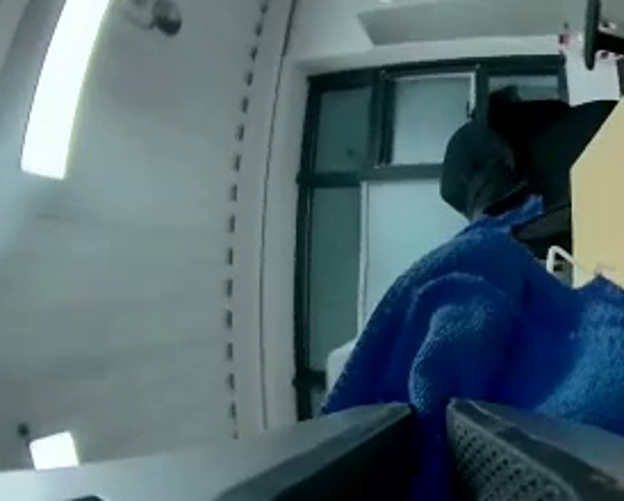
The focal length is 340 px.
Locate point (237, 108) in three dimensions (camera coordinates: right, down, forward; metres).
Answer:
(-0.629, -1.115, 2.744)

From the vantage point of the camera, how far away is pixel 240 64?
2704mm

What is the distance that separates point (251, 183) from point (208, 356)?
1318mm

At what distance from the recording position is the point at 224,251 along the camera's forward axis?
2730 millimetres

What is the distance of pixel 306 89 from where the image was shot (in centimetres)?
300.2

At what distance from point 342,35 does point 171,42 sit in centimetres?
128.4

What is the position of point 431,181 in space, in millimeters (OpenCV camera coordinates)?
(890, -538, 2491)

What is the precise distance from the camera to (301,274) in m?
3.015

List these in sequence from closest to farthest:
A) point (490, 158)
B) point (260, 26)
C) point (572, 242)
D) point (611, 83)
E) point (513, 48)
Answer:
point (572, 242) → point (490, 158) → point (611, 83) → point (513, 48) → point (260, 26)

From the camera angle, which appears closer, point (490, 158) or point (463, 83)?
point (490, 158)

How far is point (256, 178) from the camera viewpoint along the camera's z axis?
2.739 meters

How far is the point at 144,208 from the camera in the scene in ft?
6.999

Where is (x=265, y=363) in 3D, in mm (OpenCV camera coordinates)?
(-374, 846, 2667)

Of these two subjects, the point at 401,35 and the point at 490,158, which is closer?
the point at 490,158

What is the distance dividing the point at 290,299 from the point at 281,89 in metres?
1.714

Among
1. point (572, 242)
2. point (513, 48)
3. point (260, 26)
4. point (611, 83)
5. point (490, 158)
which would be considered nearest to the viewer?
point (572, 242)

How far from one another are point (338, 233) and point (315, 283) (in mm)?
472

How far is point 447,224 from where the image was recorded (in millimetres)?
2423

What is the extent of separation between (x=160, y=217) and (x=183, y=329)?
29.14 inches

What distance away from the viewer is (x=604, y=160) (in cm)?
42.8

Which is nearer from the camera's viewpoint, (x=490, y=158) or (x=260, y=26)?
(x=490, y=158)

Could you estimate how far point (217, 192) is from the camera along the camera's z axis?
8.700 feet

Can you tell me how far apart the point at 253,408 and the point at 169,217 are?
60.65 inches
